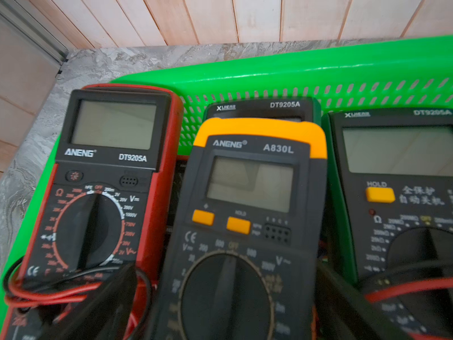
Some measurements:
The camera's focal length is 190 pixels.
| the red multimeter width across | 3.4 inches |
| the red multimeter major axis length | 5.0 inches |
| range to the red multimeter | 4.9 inches |
